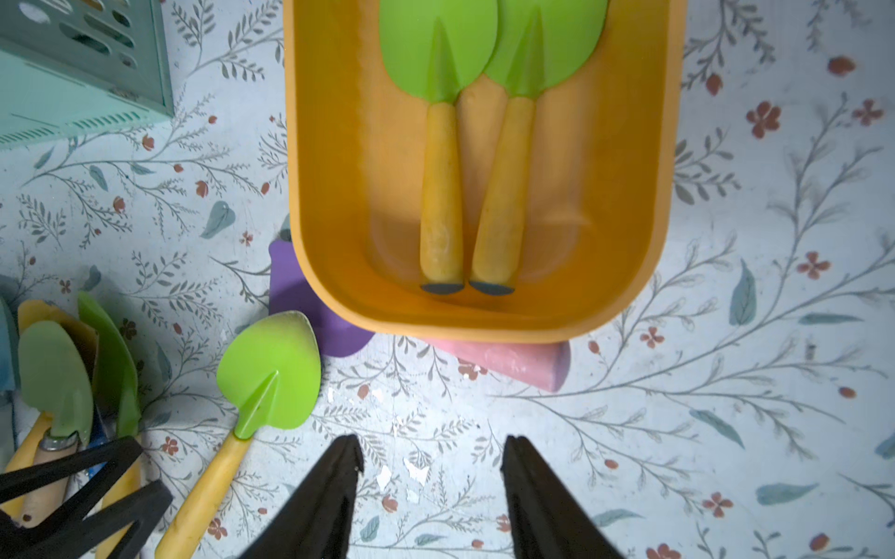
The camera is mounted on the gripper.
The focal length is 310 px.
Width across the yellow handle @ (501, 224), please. 2.1 centimeters
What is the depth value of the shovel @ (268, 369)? 22.8 centimeters
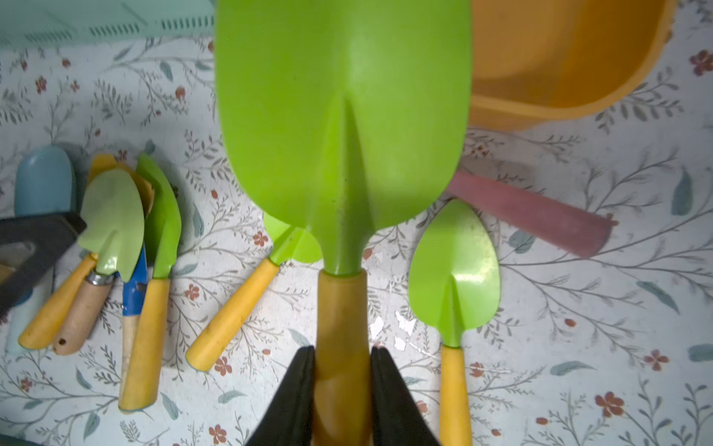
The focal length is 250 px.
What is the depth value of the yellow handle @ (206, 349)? 21.7 centimeters
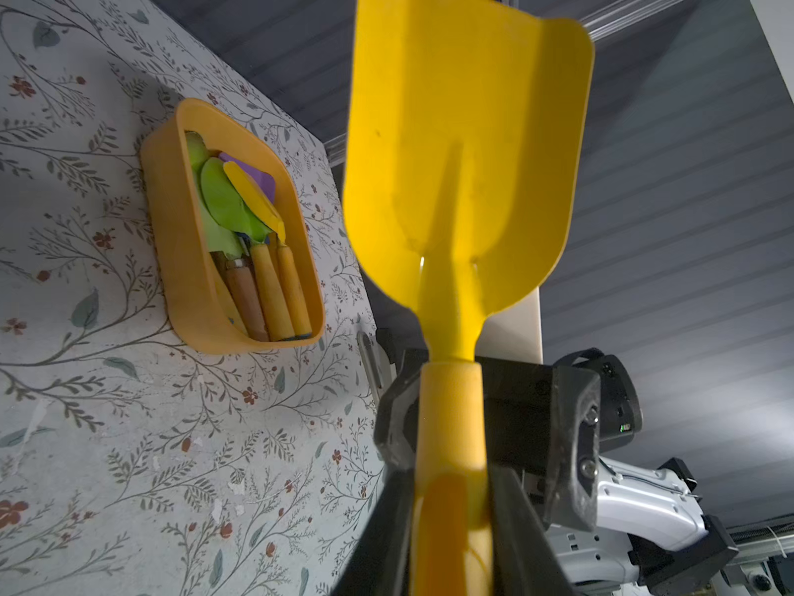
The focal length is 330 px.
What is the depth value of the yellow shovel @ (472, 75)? 11.2 centimeters
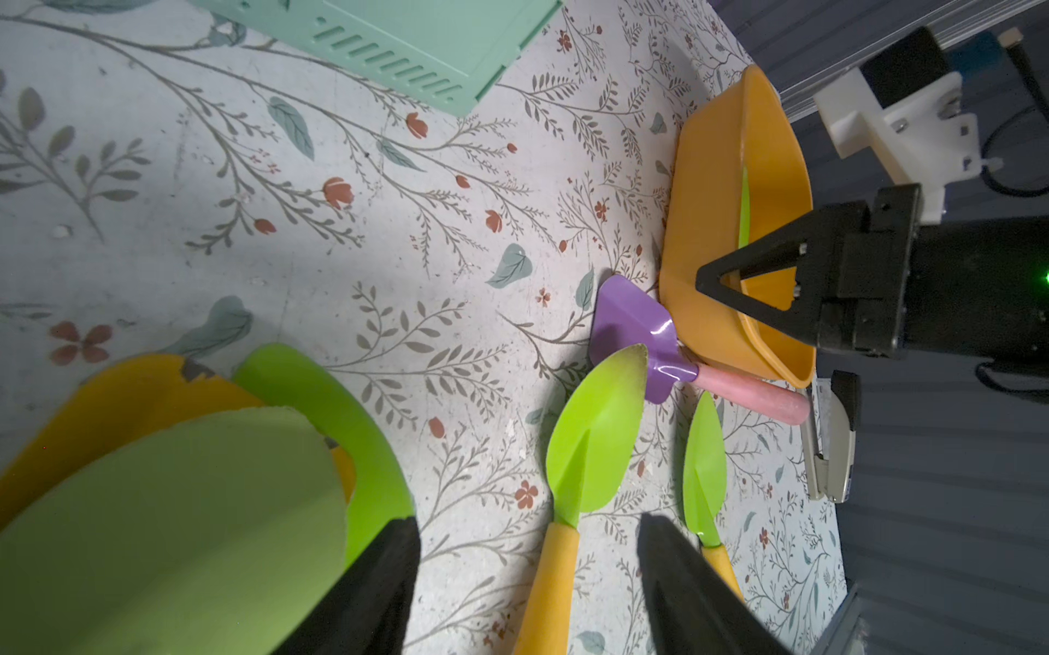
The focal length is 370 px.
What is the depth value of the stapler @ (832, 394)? 44.1 centimeters
